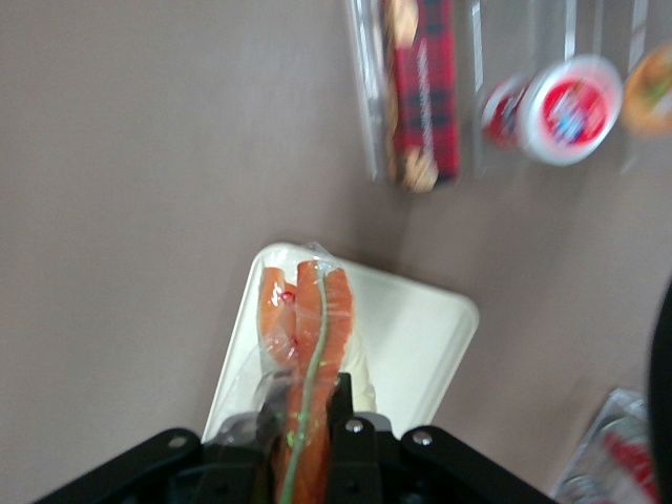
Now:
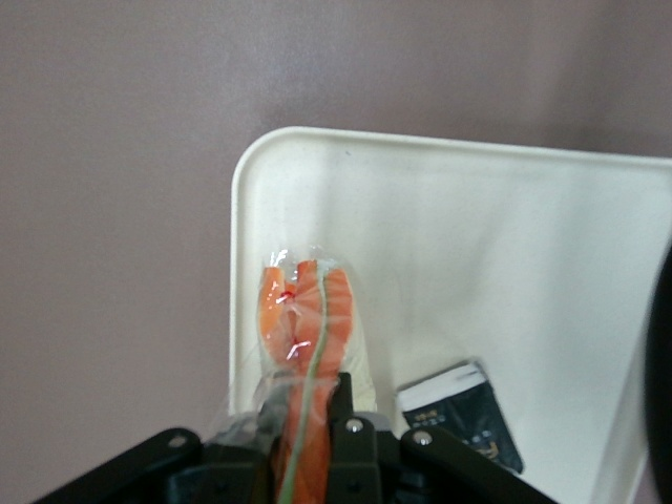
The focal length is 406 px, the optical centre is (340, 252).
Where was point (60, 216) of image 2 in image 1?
[161, 254]
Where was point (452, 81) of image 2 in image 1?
[367, 237]
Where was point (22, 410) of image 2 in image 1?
[112, 343]
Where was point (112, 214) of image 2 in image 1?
[188, 259]
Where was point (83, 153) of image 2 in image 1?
[181, 229]
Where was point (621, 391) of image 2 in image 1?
[422, 396]
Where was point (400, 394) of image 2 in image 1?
hidden
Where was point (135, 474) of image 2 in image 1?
on the gripper
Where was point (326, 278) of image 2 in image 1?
moved
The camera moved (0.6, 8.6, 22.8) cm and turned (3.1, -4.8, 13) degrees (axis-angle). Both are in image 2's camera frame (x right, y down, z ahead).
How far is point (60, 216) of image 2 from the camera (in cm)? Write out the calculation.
Same point in image 1: (161, 254)
Lens distortion: small
Corrected for the turn = (161, 254) rotated by (-3.1, 4.8, -13) degrees = (207, 311)
Shift in x = 207 - 60 = 147 px
Pixels from centre = 207 - 340 = -133 px
Depth = (focal length * move right - pixels from centre * move ahead) / shift = (406 * 0.6 - (-133) * 22.8) / 147 = (243.6 - (-3032.4)) / 147 = 3276 / 147 = 22.3 cm
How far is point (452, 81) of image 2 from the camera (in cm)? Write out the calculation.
Same point in image 1: (367, 237)
Lens distortion: small
Corrected for the turn = (367, 237) rotated by (-3.1, 4.8, -13) degrees = (399, 249)
Shift in y = 249 - 81 = 168 px
Pixels from centre = 249 - 252 = -3 px
Depth = (focal length * move down - pixels from centre * move ahead) / shift = (406 * 8.6 - (-3) * 22.8) / 168 = (3491.6 - (-68.4)) / 168 = 3560 / 168 = 21.2 cm
